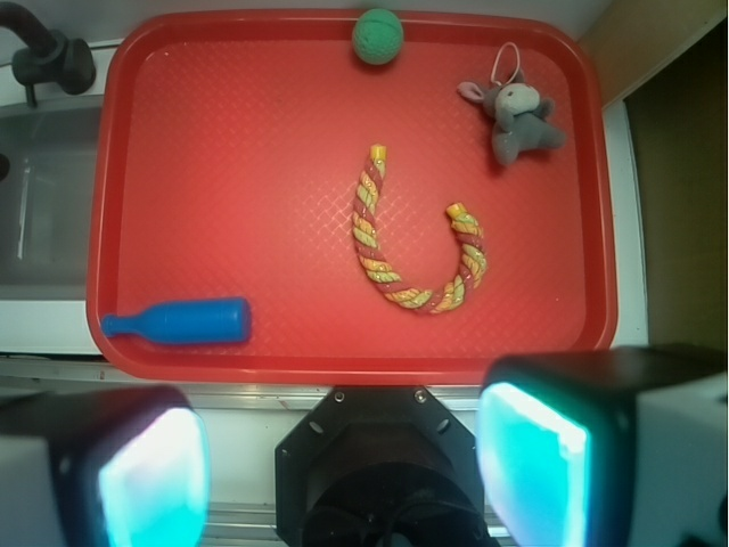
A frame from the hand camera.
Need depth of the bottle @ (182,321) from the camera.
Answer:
~26.3 cm.
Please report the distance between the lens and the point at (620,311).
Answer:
~29.1 cm.
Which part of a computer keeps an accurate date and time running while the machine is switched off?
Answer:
The real-time clock
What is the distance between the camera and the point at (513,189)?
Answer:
~29.4 cm.
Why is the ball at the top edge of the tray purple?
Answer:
It isn't purple; it's green.
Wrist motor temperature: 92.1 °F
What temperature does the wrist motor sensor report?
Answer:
The wrist motor sensor reports 92.1 °F.
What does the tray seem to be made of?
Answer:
Moulded plastic
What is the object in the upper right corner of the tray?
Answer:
It is a small grey plush animal with a loop of string on its head.
